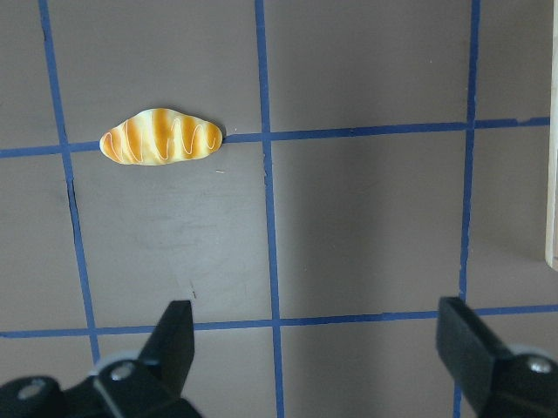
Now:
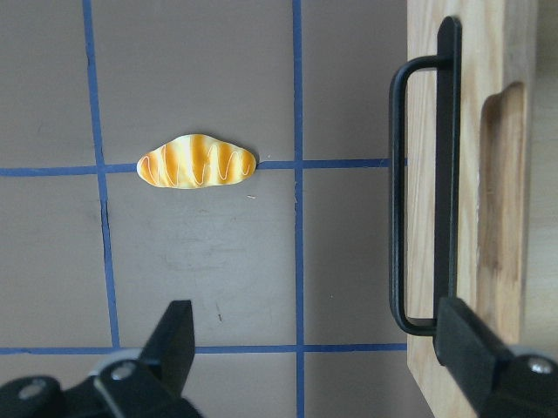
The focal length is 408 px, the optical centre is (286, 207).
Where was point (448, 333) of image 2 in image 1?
on the gripper
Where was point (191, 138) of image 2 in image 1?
[153, 112]
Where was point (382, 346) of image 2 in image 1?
[358, 317]
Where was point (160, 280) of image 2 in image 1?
[132, 260]
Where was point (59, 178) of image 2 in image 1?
[23, 158]
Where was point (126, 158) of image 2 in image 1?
[90, 136]
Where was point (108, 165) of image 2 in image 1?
[72, 143]
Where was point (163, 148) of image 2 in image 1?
[125, 124]
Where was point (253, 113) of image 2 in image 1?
[217, 85]
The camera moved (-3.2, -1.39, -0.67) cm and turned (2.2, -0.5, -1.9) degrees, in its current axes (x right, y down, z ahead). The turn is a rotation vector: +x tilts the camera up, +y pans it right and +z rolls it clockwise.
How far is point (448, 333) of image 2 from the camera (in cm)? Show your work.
In image 1: it moves with the camera, so can't triangulate
Estimated depth ≈ 13.6 cm
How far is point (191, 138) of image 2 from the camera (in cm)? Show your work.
In image 1: (153, 112)
Lens distortion: small
Without the rotation = (153, 112) rotated by (-2.2, 0.5, 1.9) degrees = (161, 124)
Disparity in x = 161 - 191 = -30 px
Pixels from centre = 161 - 286 = -125 px
Depth = (focal length · move right - pixels from centre · move ahead) / disparity = (408 · (-3.2) - (-125) · (-0.67)) / (-30) = (-1305.6 - 83.75) / (-30) = -1389.35 / (-30) = 46.3 cm
